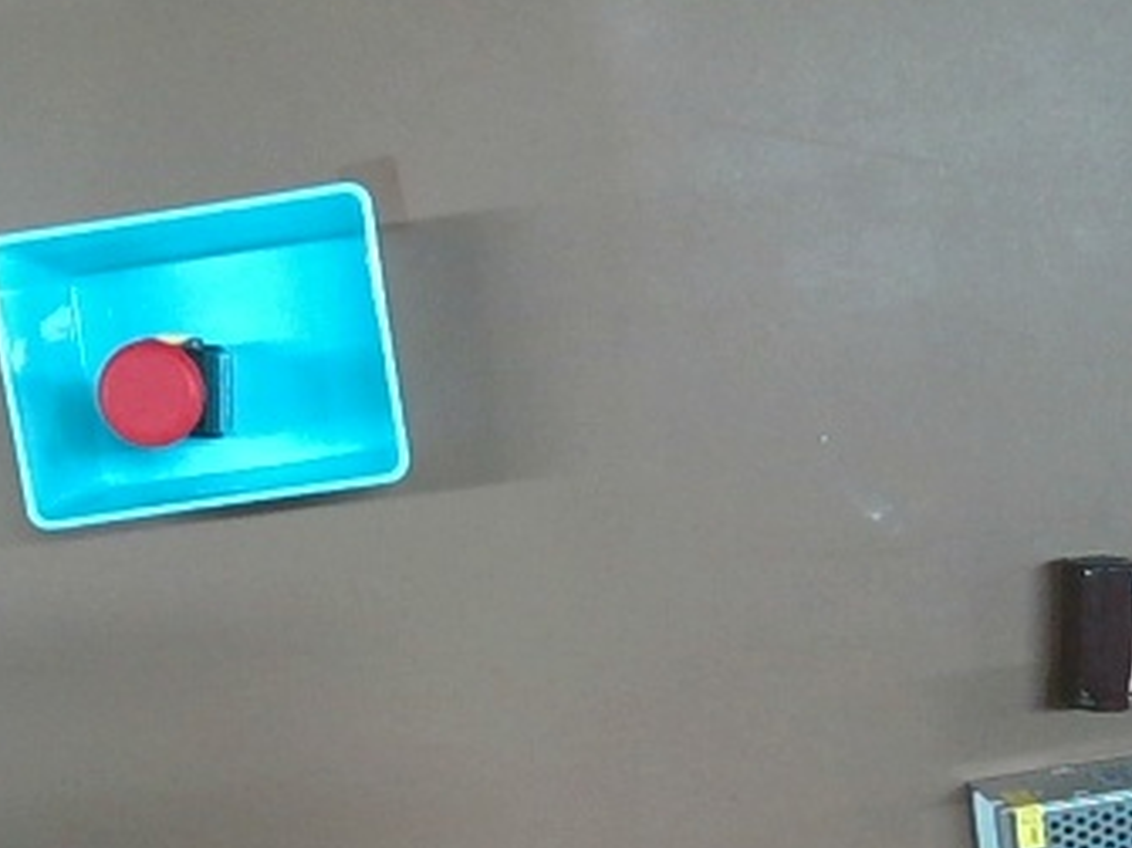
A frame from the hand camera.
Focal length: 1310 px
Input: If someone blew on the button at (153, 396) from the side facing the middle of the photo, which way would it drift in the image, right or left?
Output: left
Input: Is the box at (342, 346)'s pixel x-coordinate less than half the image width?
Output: yes
